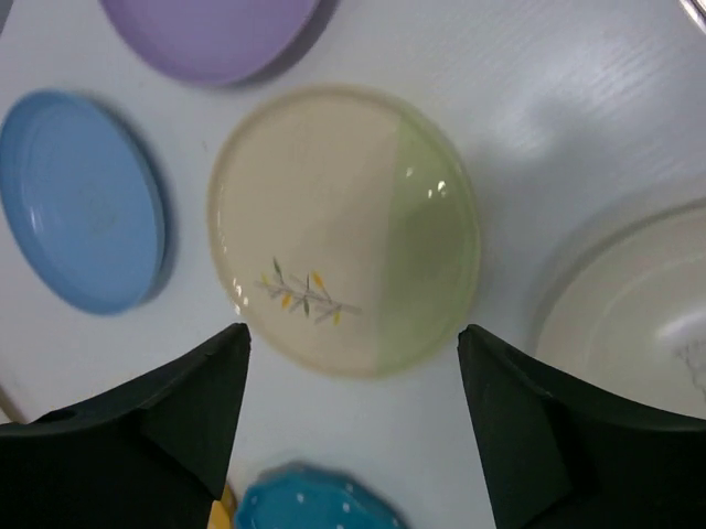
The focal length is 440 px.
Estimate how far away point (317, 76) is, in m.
0.28
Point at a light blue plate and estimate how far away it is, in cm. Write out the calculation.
Location: (82, 204)
Endpoints: (39, 92), (123, 310)
Apparent size = √((123 - 39)² + (310 - 92)²) = 234 px
Actual size ≈ 19.8 cm
Depth = focal length · actual size / apparent size = 440 · 19.8 / 234 = 37.2 cm
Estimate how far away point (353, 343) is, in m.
0.33
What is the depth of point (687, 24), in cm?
20.1
